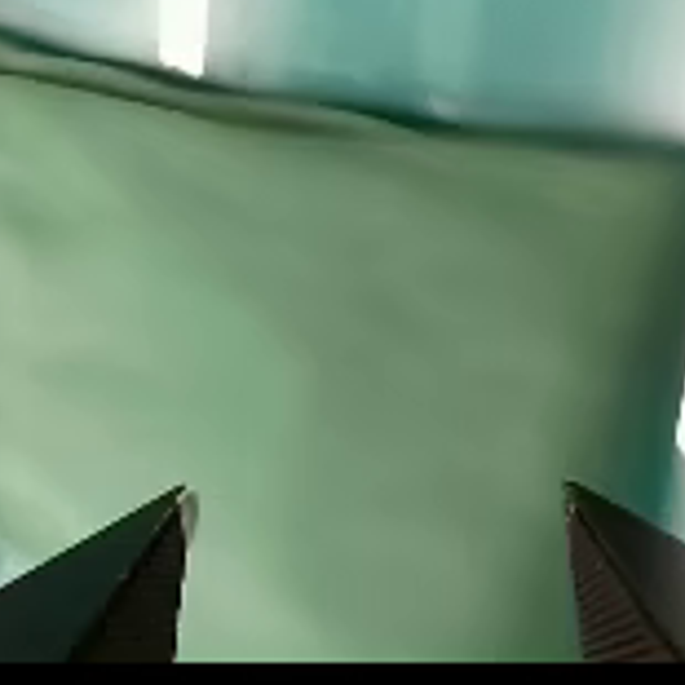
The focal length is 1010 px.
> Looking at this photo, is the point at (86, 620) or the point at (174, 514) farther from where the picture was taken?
The point at (174, 514)
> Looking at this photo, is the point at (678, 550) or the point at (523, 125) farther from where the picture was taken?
The point at (523, 125)
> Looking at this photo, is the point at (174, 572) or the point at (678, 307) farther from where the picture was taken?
The point at (678, 307)
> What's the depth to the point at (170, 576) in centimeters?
About 18.2 cm
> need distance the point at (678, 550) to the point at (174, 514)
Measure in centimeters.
About 8.6 cm
